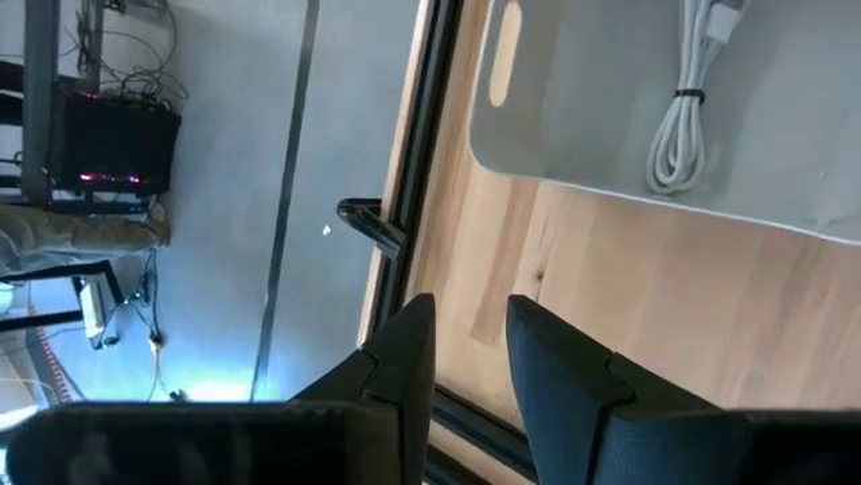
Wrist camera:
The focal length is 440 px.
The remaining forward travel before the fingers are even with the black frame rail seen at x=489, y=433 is 16.1 cm.
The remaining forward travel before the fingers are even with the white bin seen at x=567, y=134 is 20.2 cm.
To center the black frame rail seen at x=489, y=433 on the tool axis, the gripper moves 3.1 cm to the right and 18.7 cm down.
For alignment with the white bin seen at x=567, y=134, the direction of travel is right.
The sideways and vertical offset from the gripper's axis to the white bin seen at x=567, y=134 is 7.8 cm to the right and 2.7 cm up.
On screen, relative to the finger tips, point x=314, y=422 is lower.
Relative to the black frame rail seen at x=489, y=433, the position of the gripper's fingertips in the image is higher.
